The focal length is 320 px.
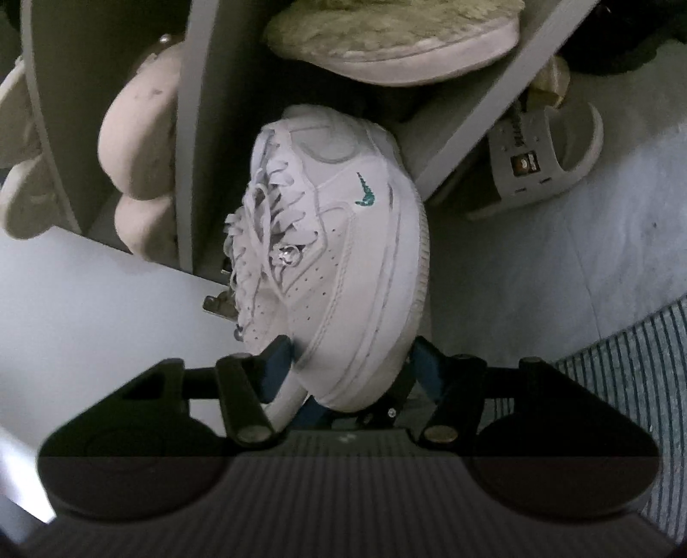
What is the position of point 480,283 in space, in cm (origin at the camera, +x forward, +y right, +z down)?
(42.2, 18.1, -0.3)

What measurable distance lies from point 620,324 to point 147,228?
0.452m

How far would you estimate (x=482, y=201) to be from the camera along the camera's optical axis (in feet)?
1.405

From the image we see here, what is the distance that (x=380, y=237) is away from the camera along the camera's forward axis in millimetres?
141

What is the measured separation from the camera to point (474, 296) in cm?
42.4

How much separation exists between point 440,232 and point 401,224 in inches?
17.48

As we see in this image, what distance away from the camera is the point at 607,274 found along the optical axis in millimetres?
235

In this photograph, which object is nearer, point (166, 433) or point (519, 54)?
point (166, 433)

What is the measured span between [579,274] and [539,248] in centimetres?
7.2

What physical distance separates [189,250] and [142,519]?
1.123 feet

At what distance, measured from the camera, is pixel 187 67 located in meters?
0.151

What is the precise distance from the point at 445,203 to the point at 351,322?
1.616 ft

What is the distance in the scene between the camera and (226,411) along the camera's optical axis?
0.067 metres

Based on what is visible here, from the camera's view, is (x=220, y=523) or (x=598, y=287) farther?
(x=598, y=287)

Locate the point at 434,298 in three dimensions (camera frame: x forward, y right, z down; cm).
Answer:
(51.9, 13.9, 2.1)

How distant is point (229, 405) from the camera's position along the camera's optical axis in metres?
0.069

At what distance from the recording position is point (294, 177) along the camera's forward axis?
16.1 cm

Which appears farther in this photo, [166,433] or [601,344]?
[601,344]

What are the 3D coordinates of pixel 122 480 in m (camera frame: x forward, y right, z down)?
(0.038, -0.041, 0.035)

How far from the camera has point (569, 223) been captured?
0.962 ft

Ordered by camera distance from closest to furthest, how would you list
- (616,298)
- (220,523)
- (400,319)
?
1. (220,523)
2. (400,319)
3. (616,298)

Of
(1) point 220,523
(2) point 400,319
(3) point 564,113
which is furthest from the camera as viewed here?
(3) point 564,113

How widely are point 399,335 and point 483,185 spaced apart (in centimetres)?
37.7
